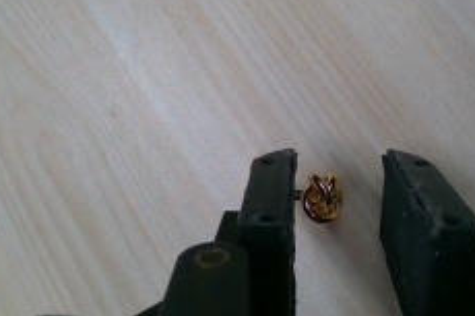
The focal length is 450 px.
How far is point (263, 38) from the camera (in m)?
0.125
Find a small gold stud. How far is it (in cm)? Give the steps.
Location: (323, 195)
Endpoints: (320, 176), (320, 222)
Size in the image = 222 − 176 = 46 px
True size ≈ 1.2 cm
Depth = focal length × true size / size in the image = 450 × 1.2 / 46 = 11.7 cm
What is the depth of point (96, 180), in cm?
13.3
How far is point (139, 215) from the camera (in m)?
0.129
